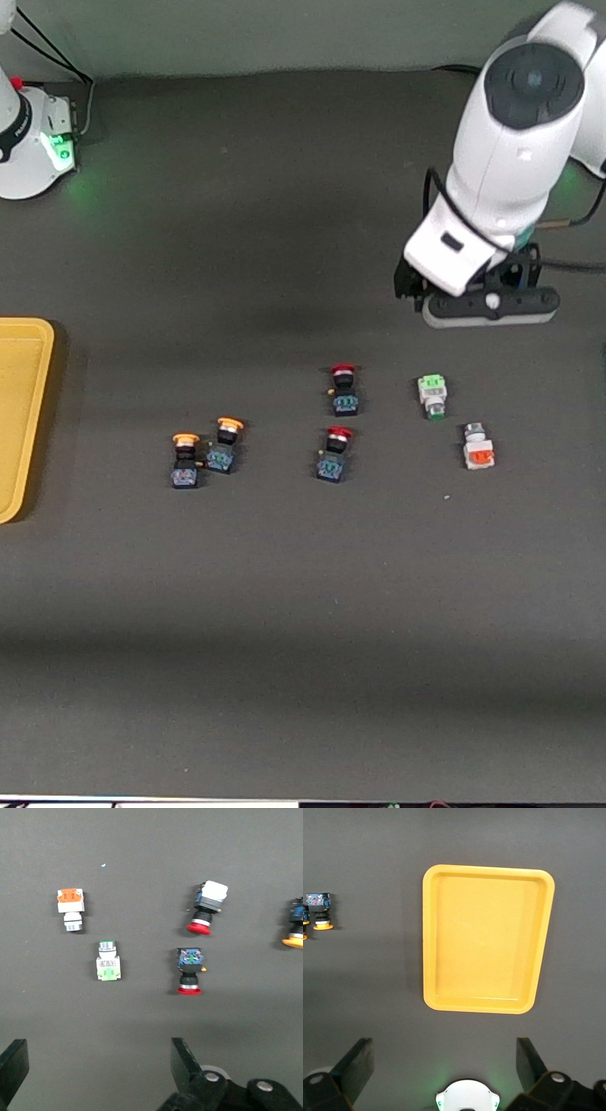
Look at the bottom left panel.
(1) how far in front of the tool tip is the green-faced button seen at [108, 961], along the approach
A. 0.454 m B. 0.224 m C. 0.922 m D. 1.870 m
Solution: B. 0.224 m
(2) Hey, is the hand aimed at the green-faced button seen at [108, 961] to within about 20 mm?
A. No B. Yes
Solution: A. No
